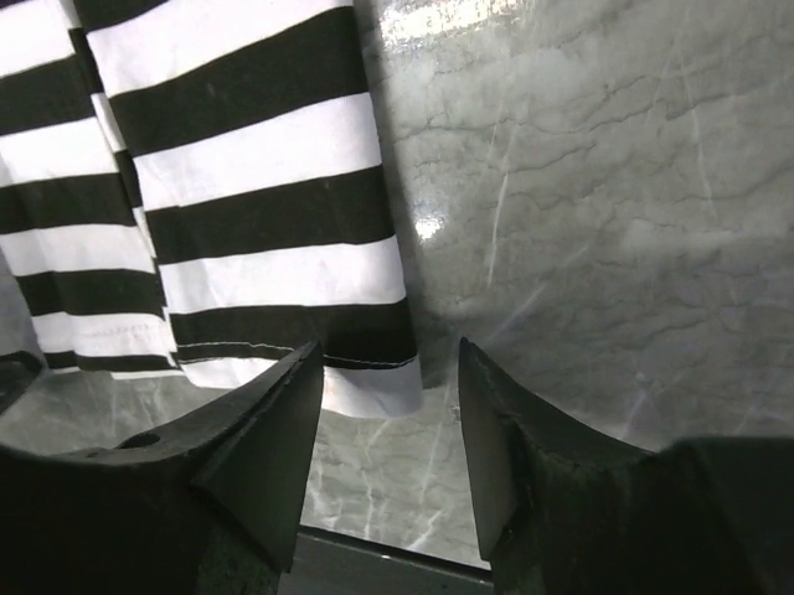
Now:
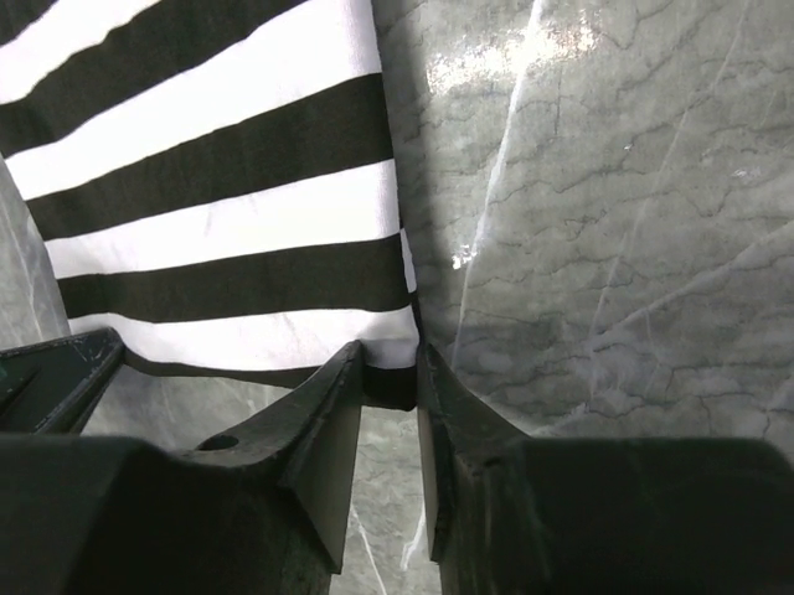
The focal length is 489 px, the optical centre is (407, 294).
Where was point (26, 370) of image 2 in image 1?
out of view
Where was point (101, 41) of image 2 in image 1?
out of view
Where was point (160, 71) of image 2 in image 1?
out of view
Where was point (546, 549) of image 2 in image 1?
on the gripper
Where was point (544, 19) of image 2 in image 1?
out of view
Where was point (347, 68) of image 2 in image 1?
out of view
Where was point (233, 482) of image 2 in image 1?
on the gripper
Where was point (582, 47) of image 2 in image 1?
out of view
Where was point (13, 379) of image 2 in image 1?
out of view
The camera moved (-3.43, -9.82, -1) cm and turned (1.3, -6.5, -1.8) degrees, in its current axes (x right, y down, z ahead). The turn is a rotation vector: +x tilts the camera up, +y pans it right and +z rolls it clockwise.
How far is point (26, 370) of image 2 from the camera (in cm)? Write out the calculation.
Same point in image 1: out of view, so can't triangulate
Depth ≈ 22.0 cm
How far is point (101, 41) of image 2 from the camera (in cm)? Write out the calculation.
Same point in image 1: out of view, so can't triangulate
Depth ≈ 16.1 cm
